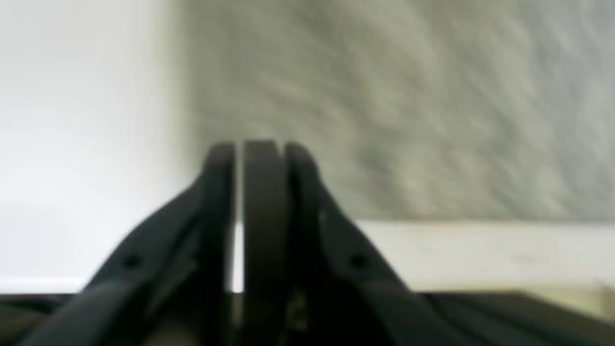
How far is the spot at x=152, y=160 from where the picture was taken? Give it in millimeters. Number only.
151
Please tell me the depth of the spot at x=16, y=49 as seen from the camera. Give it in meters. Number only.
0.140
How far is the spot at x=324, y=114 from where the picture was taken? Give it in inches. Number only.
6.4
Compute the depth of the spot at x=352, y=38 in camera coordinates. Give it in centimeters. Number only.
16.5
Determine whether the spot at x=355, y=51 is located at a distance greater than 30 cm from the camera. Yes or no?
No
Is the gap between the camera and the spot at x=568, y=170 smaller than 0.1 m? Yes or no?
No
